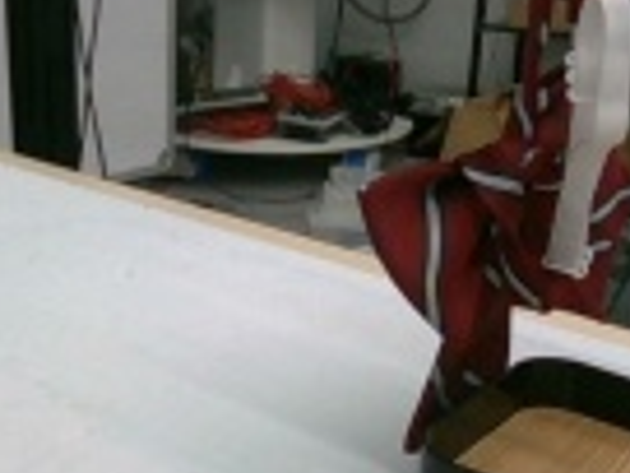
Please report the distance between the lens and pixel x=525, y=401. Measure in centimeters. Close to 38.7 centimeters.
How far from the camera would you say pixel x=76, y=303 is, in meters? The depth is 0.488 meters.
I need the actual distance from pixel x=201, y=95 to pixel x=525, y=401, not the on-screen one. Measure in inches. Best guess: 110.8 inches.
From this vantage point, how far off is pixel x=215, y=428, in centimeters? Its depth is about 38.1 centimeters.
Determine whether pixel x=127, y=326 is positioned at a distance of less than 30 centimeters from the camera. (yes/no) no
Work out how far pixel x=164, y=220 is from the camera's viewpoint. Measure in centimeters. That's 62.2 centimeters.
